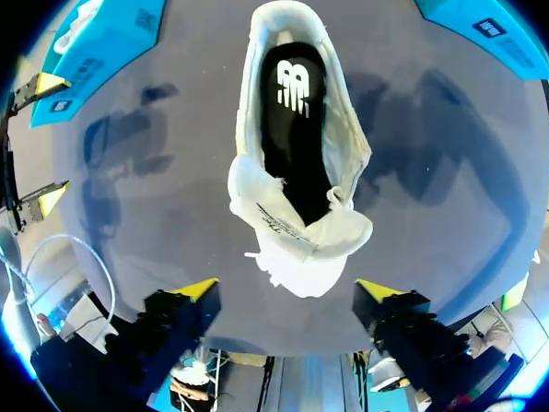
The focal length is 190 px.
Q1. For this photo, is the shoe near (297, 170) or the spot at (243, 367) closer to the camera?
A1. the shoe near (297, 170)

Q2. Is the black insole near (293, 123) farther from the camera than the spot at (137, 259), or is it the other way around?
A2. the spot at (137, 259)

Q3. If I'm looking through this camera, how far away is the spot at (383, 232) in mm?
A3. about 227 mm

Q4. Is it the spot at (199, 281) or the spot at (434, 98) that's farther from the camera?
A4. the spot at (199, 281)

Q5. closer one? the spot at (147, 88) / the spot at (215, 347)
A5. the spot at (147, 88)

